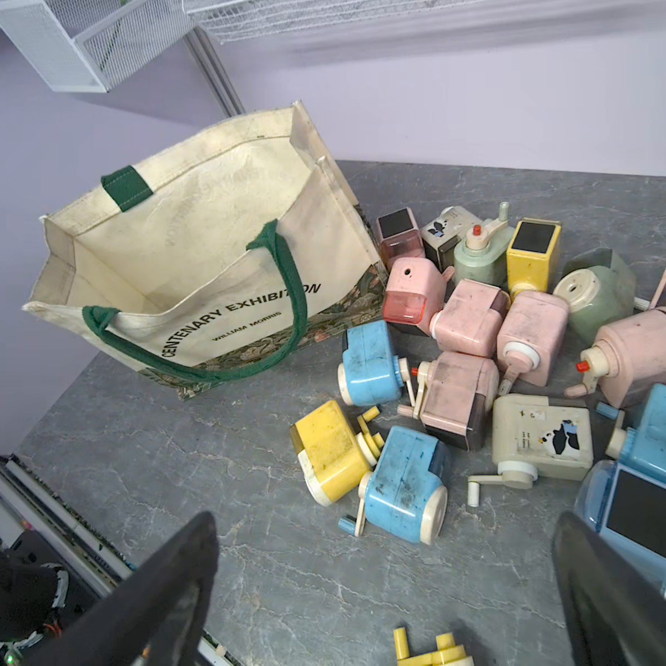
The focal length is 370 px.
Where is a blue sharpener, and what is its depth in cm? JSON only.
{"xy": [369, 371], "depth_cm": 41.5}
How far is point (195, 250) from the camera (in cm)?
46.7
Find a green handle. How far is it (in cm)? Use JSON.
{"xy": [99, 315], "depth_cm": 31.6}
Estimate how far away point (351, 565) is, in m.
0.360
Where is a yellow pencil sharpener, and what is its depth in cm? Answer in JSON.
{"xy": [535, 241], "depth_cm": 42.0}
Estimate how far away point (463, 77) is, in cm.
57.2
